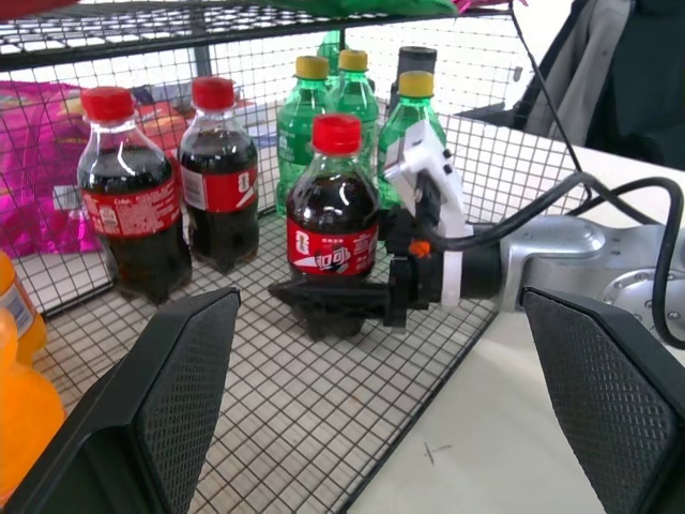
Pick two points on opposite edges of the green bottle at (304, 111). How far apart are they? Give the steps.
Physical size: about 13.7 cm
Edges: (276, 196), (323, 58)
Size in pixels = sqrt((323 - 276)^2 + (196 - 58)^2) = 146 px
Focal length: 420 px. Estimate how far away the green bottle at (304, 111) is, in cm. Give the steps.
Distance from the camera = focal length * physical size / size in pixels = 420 * 13.7 / 146 = 39.4 cm
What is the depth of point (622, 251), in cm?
23.9
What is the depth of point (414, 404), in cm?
27.0
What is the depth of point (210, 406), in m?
0.082
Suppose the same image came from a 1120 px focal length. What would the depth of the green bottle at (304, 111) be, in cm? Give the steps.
Distance from the camera = focal length * physical size / size in pixels = 1120 * 13.7 / 146 = 105.1 cm
